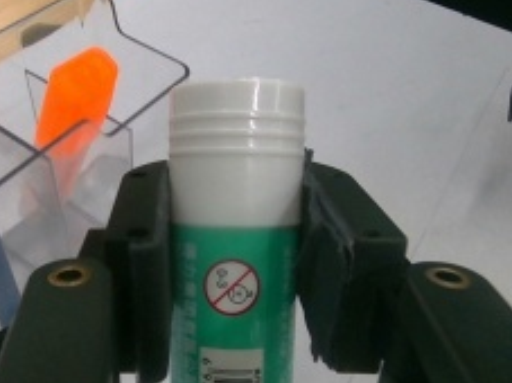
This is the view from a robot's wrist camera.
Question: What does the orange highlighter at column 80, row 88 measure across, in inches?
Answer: 0.8 inches

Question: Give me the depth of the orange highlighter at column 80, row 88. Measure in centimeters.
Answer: 16.3 centimeters

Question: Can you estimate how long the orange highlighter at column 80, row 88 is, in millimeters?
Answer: 43 millimeters

